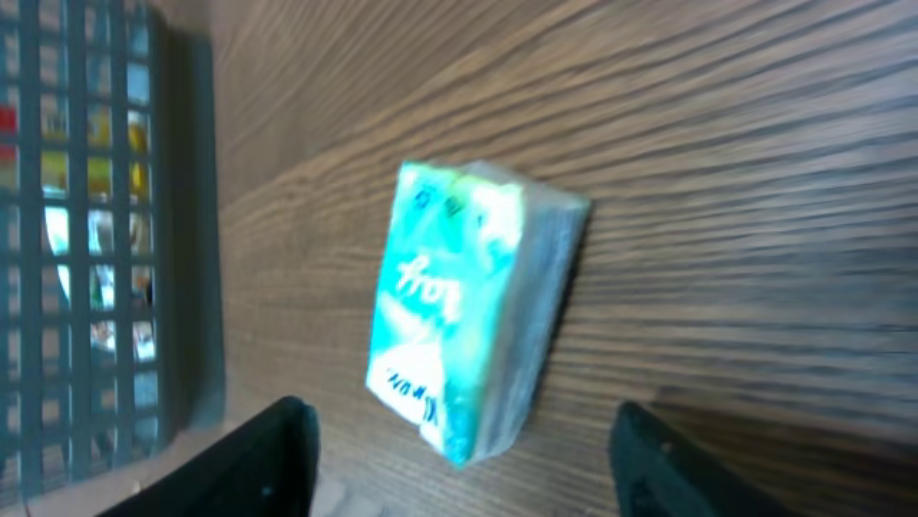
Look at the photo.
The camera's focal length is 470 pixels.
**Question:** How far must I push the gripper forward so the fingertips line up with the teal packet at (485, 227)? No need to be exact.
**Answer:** Approx. 1 in.

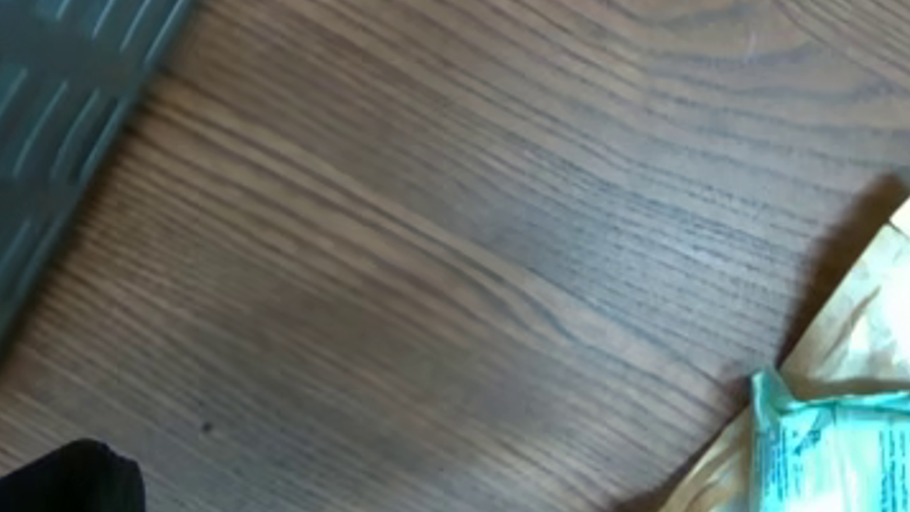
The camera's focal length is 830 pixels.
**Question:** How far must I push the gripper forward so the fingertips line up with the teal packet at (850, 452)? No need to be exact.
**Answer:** Approx. 5 in.

